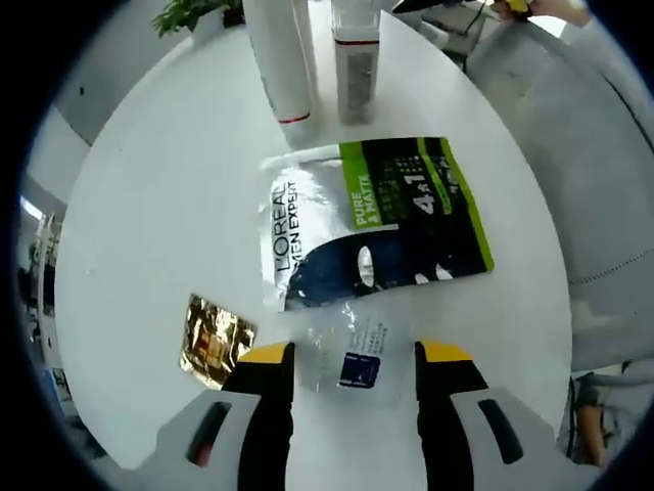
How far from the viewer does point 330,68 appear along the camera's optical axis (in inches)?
7.79

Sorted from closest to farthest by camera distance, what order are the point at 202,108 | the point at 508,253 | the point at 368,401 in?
the point at 368,401, the point at 508,253, the point at 202,108

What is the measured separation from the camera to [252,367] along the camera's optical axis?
82 mm

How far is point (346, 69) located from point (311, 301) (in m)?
0.15

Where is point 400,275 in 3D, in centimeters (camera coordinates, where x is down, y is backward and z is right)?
(1.4, -12.9, 3.2)

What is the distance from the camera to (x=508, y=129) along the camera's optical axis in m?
0.17

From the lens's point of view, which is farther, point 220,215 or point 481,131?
point 481,131

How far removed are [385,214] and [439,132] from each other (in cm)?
10.7

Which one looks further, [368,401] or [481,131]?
[481,131]

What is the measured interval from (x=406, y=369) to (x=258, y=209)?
0.15 m

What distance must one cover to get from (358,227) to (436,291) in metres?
0.07

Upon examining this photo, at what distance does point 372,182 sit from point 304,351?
0.12m

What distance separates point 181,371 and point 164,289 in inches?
2.76

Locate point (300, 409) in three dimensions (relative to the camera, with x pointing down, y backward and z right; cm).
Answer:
(10.2, -11.1, -3.1)

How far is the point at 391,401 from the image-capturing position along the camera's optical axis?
0.11 metres

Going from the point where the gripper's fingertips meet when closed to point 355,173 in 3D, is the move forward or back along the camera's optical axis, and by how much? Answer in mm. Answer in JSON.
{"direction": "forward", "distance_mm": 23}

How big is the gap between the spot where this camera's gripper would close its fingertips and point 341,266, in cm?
4.2

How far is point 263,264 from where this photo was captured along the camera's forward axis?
0.14 metres

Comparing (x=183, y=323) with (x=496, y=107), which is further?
(x=496, y=107)

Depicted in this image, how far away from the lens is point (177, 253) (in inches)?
5.51

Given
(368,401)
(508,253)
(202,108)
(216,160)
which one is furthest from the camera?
(202,108)

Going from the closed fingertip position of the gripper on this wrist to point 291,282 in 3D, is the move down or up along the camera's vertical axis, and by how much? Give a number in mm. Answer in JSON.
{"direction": "up", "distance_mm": 32}

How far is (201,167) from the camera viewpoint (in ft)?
0.53

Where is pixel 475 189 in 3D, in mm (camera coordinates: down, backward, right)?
(-51, -148, 103)

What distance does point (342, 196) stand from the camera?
14.2 cm

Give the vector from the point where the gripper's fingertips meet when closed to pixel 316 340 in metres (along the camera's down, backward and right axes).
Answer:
(0.003, 0.001, -0.017)

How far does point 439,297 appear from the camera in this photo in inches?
5.05
